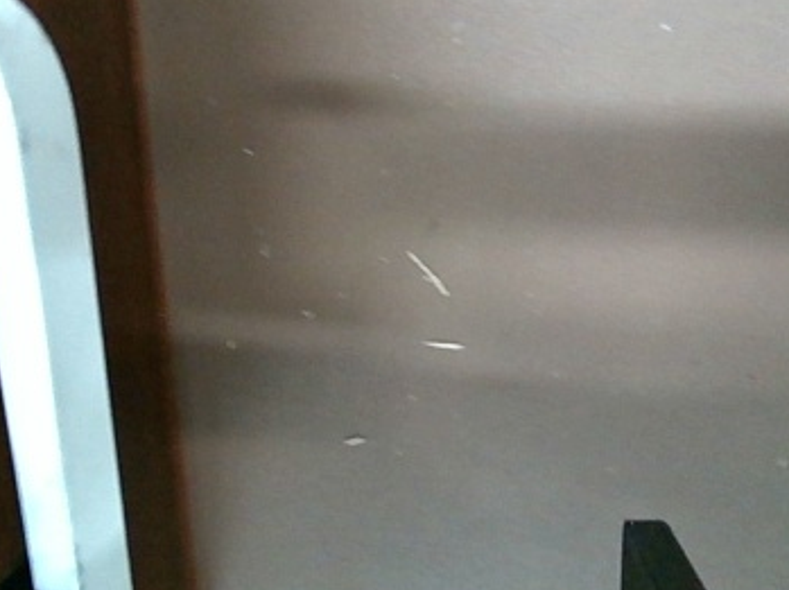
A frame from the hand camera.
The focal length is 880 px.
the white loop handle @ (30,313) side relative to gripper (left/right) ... Left
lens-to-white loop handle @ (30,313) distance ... 11.4 cm
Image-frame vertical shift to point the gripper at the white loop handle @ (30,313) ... Up
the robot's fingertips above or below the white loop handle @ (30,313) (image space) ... Below
